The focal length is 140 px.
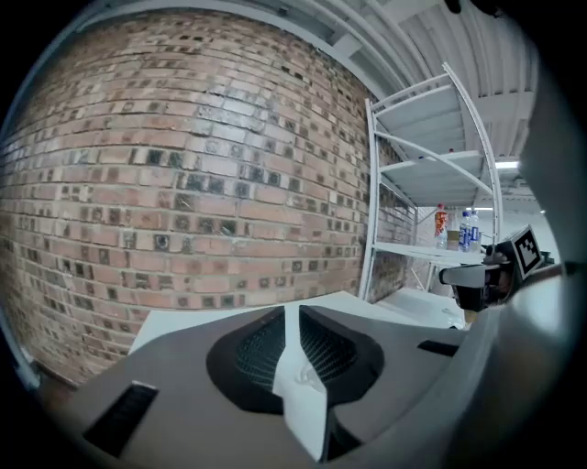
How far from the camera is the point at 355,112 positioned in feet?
2.238

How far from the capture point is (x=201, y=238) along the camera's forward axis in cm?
36.1

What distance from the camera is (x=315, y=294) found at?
1.926 feet

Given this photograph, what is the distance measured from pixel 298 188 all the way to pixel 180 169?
1.313ft

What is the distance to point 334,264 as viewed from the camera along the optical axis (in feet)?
2.077

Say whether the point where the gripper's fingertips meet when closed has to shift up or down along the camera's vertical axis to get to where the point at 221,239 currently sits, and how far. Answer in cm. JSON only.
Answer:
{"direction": "up", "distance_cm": 3.3}

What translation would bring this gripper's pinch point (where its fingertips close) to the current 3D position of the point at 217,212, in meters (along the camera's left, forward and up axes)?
(0.236, 0.271, 0.112)

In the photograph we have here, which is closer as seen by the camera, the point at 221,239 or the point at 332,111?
the point at 221,239

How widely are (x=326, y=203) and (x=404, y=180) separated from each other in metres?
0.626

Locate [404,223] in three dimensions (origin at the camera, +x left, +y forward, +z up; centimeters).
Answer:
(-103.6, 109.8, 8.2)

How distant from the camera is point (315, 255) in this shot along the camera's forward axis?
0.573 m

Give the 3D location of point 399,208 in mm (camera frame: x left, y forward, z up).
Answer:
(-898, 1011, 209)

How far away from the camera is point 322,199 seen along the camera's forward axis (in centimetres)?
57.2

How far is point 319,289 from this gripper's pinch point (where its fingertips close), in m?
0.542

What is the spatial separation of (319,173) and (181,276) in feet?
2.057

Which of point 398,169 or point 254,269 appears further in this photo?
point 398,169

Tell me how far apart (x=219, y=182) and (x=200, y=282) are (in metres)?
0.311

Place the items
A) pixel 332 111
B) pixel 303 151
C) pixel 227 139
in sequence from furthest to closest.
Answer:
pixel 332 111 > pixel 303 151 > pixel 227 139

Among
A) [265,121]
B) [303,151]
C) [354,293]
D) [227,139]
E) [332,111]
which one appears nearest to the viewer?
[227,139]

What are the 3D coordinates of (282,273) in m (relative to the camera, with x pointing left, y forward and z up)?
(0.043, 0.501, -0.152)

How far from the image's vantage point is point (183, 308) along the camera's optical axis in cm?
33.4

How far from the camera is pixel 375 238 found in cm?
68.6

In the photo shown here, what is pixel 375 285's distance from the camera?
2.885 feet

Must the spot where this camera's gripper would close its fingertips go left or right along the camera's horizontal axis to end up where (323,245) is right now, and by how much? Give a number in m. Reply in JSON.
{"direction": "right", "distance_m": 0.117}

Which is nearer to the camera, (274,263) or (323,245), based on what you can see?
(274,263)

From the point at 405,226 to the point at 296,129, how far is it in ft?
4.209

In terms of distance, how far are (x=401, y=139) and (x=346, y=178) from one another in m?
0.372
